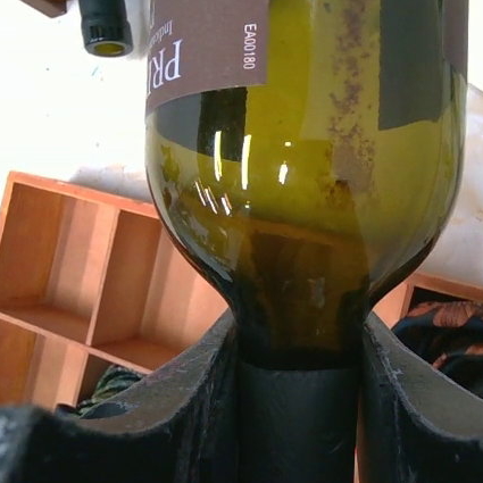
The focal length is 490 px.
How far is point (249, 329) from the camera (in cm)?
11.1
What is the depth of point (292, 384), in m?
0.11
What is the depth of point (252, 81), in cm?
9.4
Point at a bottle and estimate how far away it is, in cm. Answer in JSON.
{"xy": [307, 61], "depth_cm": 9.4}
